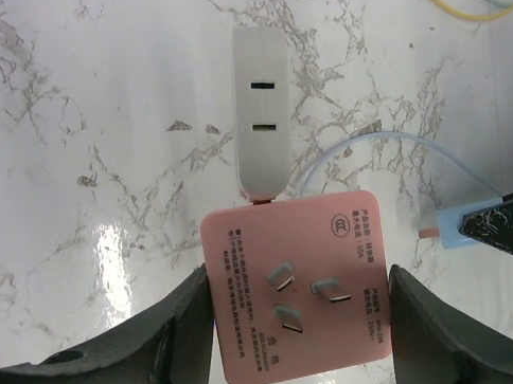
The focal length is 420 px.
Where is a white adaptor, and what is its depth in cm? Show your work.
Pixel: (260, 48)
Endpoints: (259, 28), (265, 200)
Apparent size = √((265 - 259)² + (200 - 28)²) = 172 px
True size ≈ 5.3 cm
Depth = focal length · true size / apparent size = 420 · 5.3 / 172 = 12.9 cm
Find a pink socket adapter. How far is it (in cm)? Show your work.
Pixel: (296, 267)
Endpoints: (258, 29), (314, 374)
Apparent size = √((314 - 258)² + (374 - 29)²) = 350 px
True size ≈ 11.2 cm
Depth = focal length · true size / apparent size = 420 · 11.2 / 350 = 13.4 cm
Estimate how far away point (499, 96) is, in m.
0.324
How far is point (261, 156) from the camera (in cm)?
12.7
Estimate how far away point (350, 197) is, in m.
0.139
